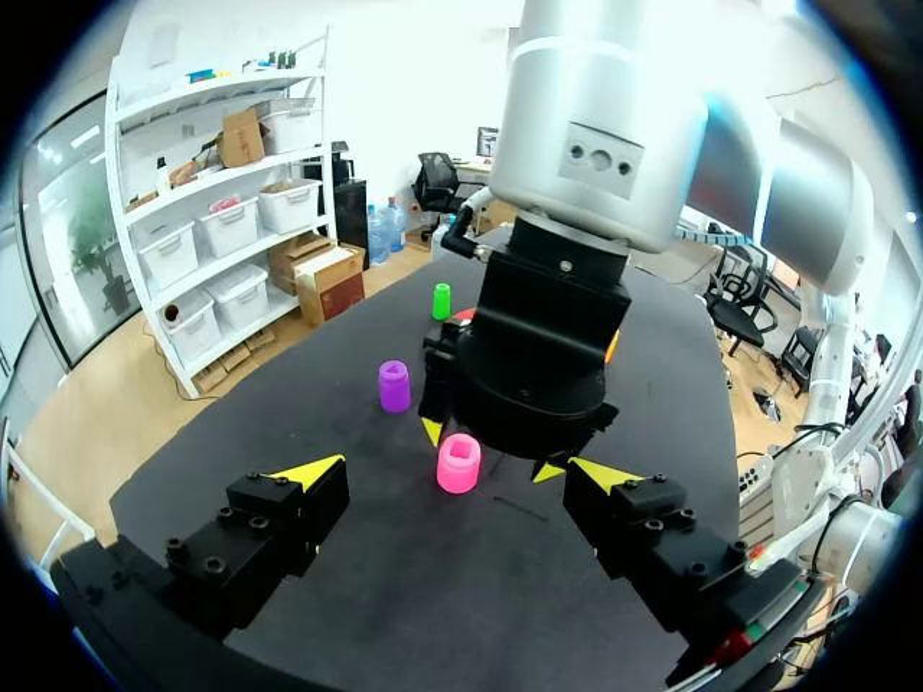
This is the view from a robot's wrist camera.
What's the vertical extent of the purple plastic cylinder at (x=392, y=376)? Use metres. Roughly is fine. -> 0.05 m
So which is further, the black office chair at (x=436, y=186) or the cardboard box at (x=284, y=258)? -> the black office chair
